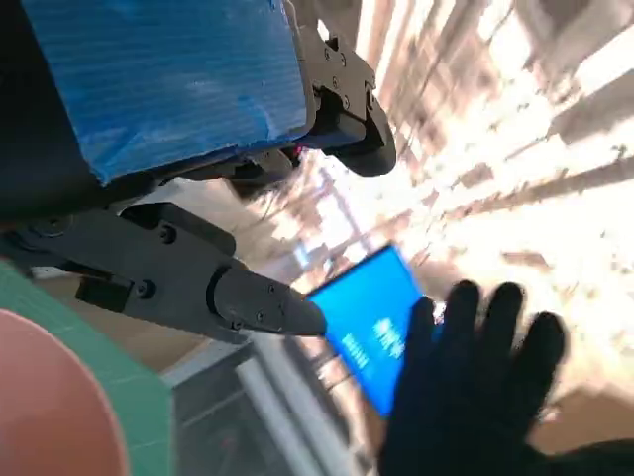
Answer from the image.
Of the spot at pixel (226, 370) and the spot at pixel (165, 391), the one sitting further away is the spot at pixel (226, 370).
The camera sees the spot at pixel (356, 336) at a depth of 1091 mm.
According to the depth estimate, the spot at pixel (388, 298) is 1116 mm from the camera.
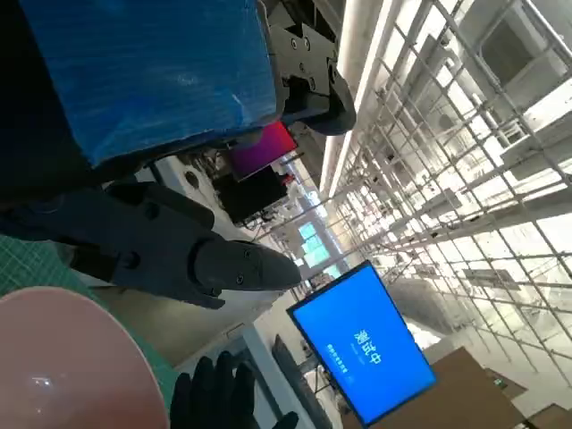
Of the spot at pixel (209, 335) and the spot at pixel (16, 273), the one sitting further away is the spot at pixel (209, 335).
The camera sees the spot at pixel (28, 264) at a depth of 399 mm.
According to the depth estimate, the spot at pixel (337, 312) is 1113 mm from the camera.
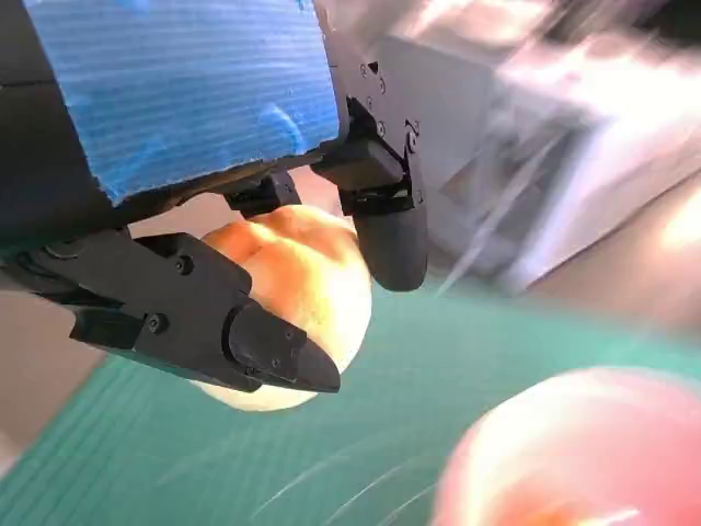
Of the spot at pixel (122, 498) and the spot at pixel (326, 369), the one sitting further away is the spot at pixel (122, 498).
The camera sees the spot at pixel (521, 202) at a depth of 1175 mm.
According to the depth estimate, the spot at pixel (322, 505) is 238 mm from the camera.
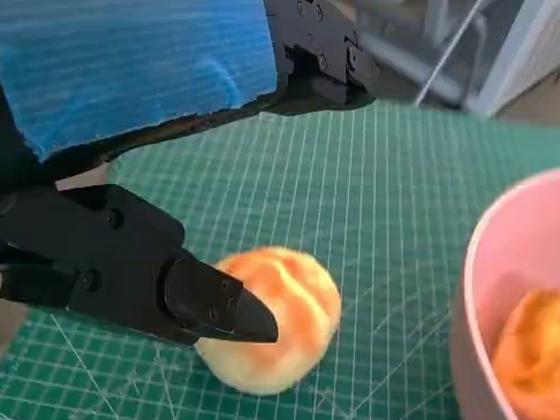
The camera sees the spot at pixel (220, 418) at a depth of 222 mm.
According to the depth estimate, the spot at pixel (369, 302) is 275 mm from the camera.
